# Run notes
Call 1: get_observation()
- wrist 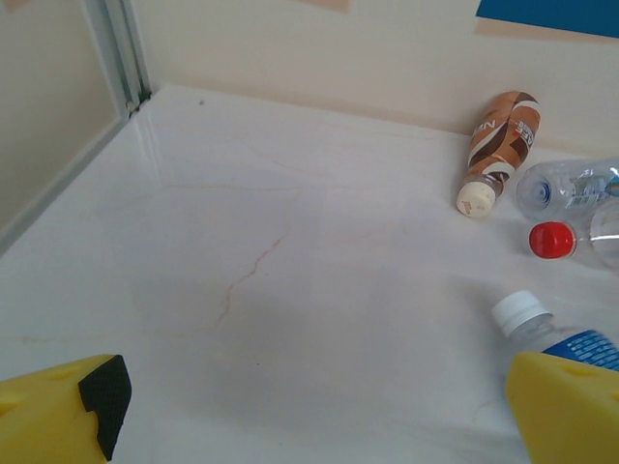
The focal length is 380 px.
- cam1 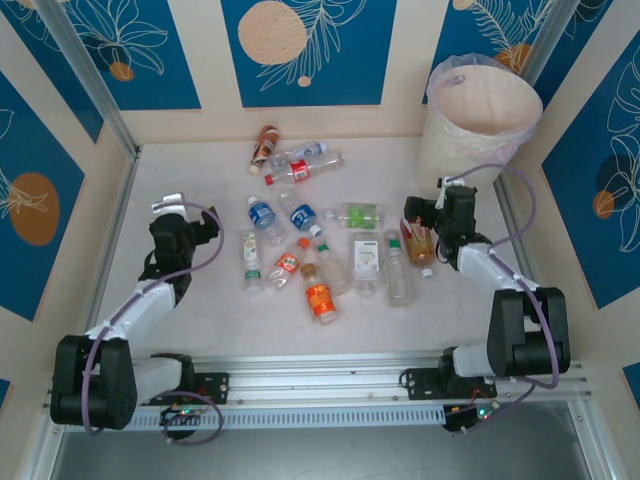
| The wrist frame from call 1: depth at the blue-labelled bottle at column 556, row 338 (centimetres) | 22.1 |
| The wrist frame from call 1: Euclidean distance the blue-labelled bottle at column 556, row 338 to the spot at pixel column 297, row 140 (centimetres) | 30.5 |
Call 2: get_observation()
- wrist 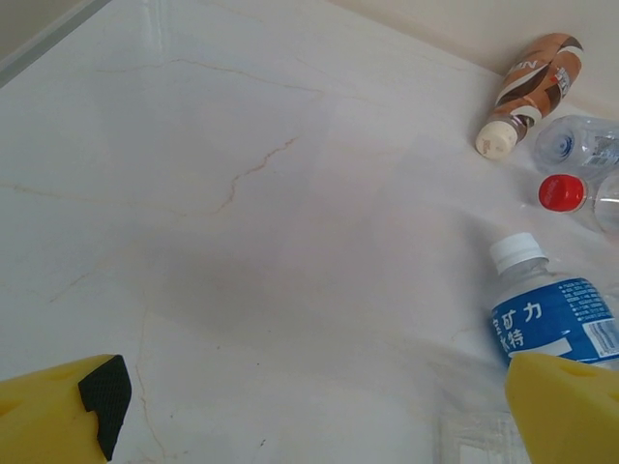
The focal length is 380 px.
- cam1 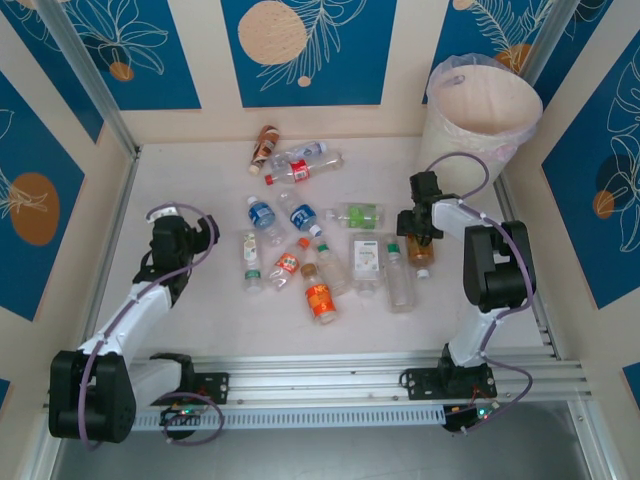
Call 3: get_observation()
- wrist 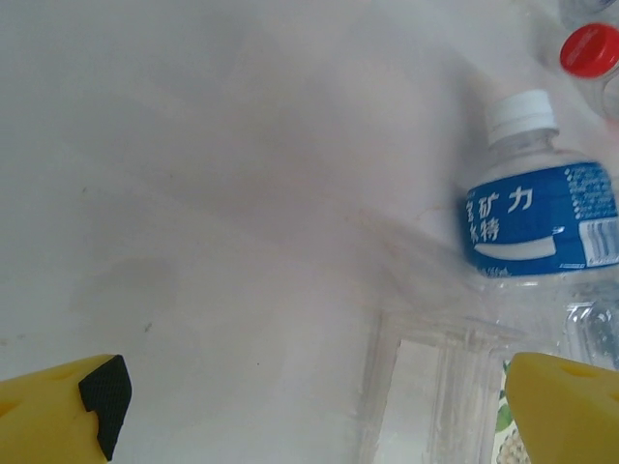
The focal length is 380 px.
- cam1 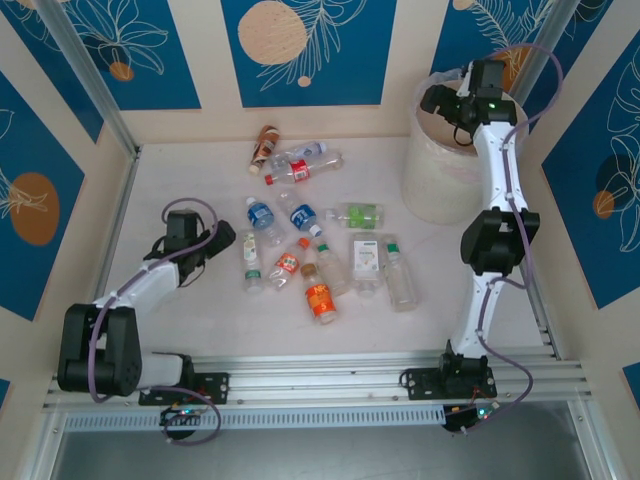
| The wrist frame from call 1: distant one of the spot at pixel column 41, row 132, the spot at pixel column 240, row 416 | spot at pixel column 41, row 132 |
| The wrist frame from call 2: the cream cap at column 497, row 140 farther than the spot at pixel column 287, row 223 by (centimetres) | 6.9 |
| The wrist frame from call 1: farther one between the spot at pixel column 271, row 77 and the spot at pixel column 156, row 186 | spot at pixel column 271, row 77 |
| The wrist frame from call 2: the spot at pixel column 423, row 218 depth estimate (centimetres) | 29.9 |
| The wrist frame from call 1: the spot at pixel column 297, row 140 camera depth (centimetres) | 42.3 |
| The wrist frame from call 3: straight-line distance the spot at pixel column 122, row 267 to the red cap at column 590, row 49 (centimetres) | 27.9 |
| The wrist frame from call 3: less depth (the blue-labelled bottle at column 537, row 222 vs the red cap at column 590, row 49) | blue-labelled bottle |
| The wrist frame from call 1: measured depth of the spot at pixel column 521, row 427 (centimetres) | 8.8 |
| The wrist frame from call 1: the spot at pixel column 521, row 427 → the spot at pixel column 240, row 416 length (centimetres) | 17.9 |
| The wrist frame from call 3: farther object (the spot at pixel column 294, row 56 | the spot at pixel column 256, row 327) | spot at pixel column 294, row 56 |
